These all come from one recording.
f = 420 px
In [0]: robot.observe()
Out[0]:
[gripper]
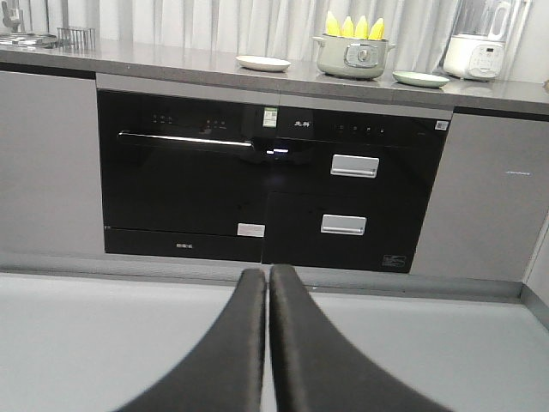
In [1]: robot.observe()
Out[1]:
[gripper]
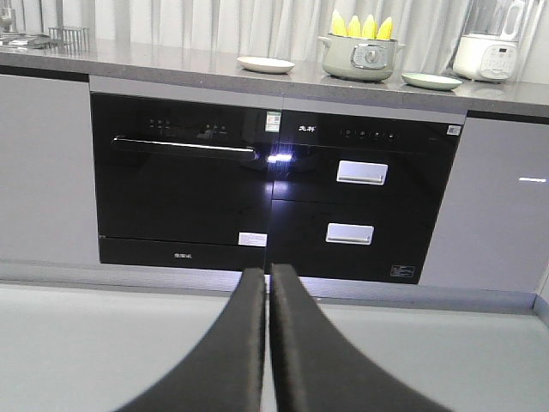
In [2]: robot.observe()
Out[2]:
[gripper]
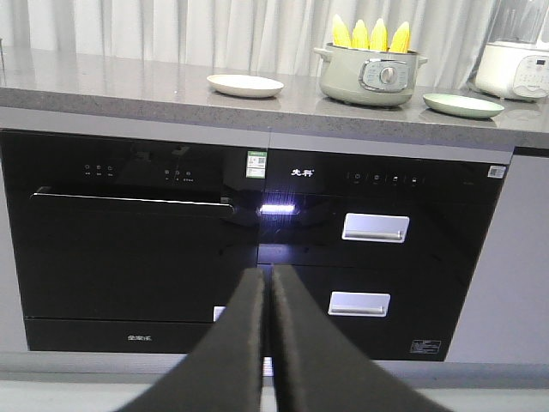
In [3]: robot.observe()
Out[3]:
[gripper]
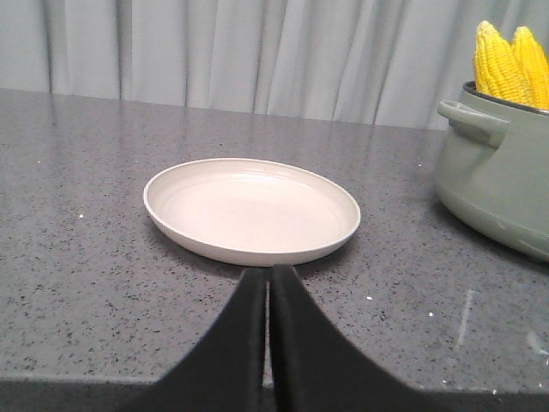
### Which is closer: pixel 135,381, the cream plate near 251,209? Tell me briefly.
Pixel 135,381 is closer.

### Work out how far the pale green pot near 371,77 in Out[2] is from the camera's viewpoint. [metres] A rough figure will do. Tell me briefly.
1.0 meters from the camera.

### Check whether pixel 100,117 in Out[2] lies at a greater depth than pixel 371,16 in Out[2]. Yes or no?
no

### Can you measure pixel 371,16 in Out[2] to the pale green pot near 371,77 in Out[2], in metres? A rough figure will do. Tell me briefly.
Around 0.6 meters.

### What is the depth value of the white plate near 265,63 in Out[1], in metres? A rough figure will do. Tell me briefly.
Somewhere near 1.5 meters.

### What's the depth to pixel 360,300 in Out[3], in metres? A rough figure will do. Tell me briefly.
Estimated at 0.3 meters.

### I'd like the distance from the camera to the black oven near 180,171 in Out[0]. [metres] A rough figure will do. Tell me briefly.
1.5 meters or so.

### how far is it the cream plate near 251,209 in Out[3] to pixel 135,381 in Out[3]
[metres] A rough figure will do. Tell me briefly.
About 0.2 meters, straight-line.

